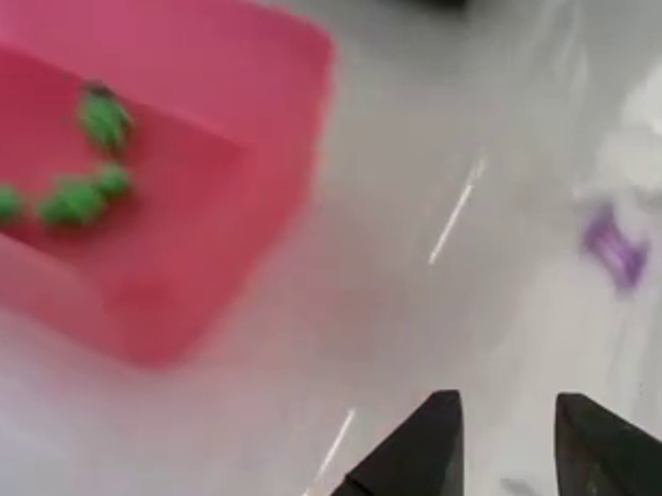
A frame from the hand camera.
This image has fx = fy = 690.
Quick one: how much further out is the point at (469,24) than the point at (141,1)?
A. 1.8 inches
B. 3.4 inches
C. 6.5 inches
B. 3.4 inches
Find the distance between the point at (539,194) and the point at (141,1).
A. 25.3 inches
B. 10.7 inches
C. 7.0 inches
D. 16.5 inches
C. 7.0 inches
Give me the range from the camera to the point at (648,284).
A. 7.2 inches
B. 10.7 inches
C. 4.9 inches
B. 10.7 inches
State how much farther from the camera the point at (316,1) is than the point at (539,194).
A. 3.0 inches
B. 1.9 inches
A. 3.0 inches
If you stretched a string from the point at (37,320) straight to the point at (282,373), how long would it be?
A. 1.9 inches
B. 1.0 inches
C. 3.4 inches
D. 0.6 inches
C. 3.4 inches
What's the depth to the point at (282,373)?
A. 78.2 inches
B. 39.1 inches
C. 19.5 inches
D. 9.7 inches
D. 9.7 inches
